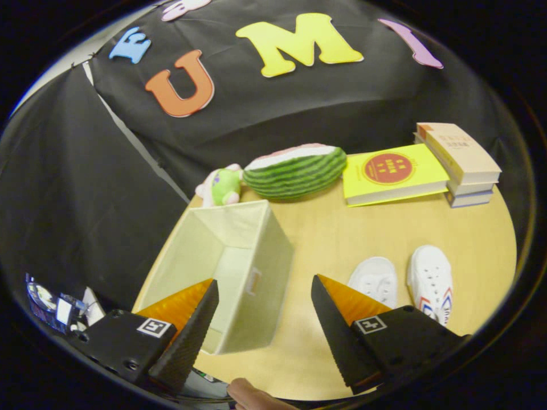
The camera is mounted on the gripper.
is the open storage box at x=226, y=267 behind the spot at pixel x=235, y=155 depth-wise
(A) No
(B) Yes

(A) No

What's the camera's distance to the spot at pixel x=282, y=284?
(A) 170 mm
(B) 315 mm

(B) 315 mm

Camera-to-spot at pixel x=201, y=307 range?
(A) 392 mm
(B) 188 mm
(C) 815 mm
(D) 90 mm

(D) 90 mm

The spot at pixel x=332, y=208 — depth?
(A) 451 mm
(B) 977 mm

(A) 451 mm

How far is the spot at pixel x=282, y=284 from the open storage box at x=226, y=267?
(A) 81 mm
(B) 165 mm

(B) 165 mm

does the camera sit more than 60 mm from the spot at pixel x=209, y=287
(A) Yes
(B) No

(A) Yes

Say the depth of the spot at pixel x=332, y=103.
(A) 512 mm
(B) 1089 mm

(A) 512 mm

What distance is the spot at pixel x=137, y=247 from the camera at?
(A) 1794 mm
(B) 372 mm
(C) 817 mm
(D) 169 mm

(C) 817 mm

